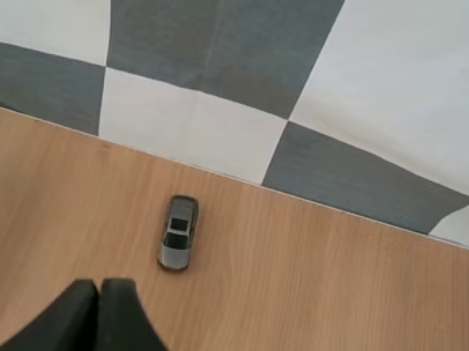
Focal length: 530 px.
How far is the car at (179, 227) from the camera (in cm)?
43.8
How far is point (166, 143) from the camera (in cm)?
47.5
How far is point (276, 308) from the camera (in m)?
0.428
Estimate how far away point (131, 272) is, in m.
0.432
